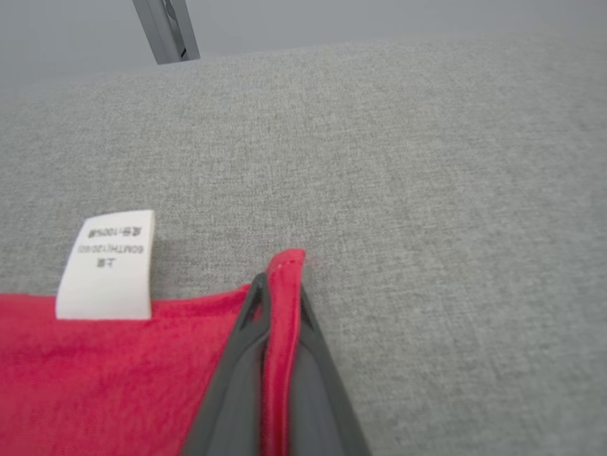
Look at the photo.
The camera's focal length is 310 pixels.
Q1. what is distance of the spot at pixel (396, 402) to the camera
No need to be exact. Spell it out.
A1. Seven centimetres

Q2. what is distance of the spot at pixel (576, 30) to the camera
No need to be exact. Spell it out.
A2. Twenty-one centimetres

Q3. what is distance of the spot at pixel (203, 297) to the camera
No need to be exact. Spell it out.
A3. Nine centimetres

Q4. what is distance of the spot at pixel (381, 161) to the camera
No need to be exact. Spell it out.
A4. Thirteen centimetres

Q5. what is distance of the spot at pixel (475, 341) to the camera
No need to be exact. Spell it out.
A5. Eight centimetres

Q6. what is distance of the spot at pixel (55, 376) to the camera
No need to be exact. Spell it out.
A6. Seven centimetres

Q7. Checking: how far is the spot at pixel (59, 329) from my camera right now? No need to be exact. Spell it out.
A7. Eight centimetres

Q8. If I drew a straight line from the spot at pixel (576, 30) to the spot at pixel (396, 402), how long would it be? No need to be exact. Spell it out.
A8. Twenty-six centimetres

